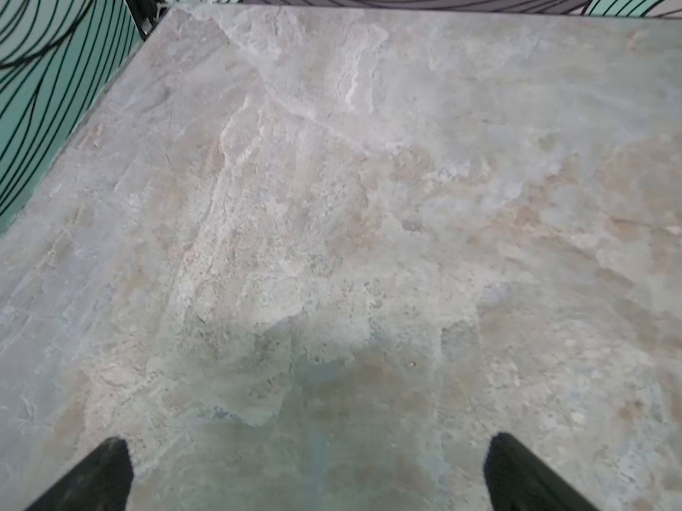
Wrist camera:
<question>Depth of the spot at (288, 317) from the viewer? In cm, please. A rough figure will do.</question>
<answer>Estimated at 19 cm.</answer>
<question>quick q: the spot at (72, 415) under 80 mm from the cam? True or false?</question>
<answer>False</answer>
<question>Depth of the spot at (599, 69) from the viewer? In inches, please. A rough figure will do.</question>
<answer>11 in.</answer>
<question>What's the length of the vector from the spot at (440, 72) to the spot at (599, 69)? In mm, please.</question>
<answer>They're about 118 mm apart.</answer>
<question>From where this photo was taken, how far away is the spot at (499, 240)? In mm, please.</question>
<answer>214 mm.</answer>
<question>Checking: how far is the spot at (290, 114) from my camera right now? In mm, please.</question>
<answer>268 mm, roughly.</answer>
